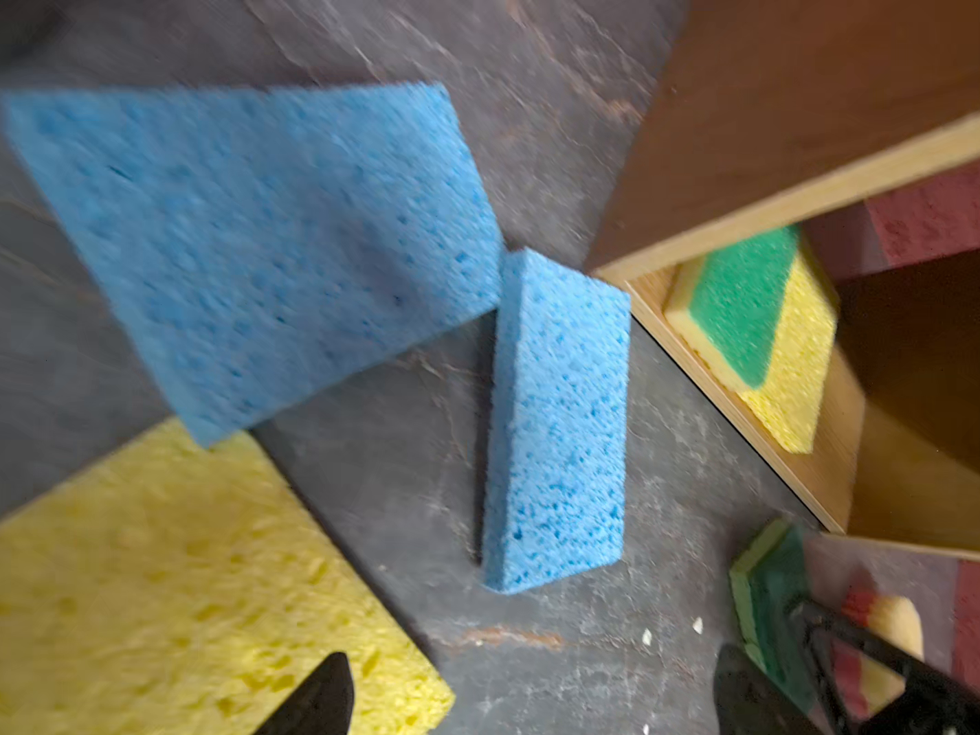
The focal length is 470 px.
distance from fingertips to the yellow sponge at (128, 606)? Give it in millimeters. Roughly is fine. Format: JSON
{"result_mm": 98}
